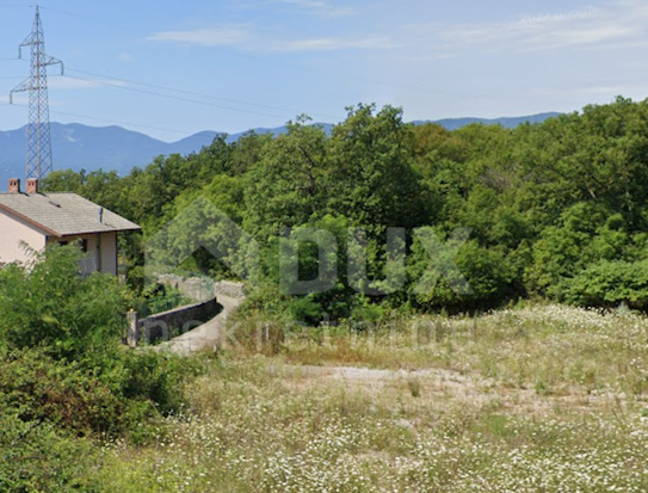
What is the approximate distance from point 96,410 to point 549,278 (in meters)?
24.6

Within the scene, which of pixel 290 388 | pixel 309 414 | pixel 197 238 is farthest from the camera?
pixel 197 238

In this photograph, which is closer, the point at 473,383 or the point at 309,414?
the point at 309,414

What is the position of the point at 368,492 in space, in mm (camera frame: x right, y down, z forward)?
(574, 3225, 10938)

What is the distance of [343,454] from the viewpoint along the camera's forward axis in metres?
13.0

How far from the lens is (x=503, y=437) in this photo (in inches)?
548

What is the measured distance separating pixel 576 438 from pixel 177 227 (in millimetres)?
40023

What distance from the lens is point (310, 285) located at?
3123 cm

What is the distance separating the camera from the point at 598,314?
29.5m

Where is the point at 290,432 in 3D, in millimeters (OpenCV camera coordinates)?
(-573, 3172, 14203)

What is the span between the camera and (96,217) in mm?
46414

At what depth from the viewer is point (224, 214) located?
5092 cm

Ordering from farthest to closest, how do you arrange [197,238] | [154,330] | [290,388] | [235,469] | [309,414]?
1. [197,238]
2. [154,330]
3. [290,388]
4. [309,414]
5. [235,469]

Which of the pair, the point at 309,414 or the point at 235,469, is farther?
the point at 309,414

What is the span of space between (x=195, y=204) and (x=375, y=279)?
2238 centimetres

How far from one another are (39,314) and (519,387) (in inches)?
413

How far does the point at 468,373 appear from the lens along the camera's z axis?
21072 millimetres

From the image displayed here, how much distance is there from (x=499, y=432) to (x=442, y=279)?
1916cm

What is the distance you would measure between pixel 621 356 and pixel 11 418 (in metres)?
16.1

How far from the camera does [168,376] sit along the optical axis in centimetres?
1692

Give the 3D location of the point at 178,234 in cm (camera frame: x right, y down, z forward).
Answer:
(-881, -68, 5074)

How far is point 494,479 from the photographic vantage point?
11277 millimetres
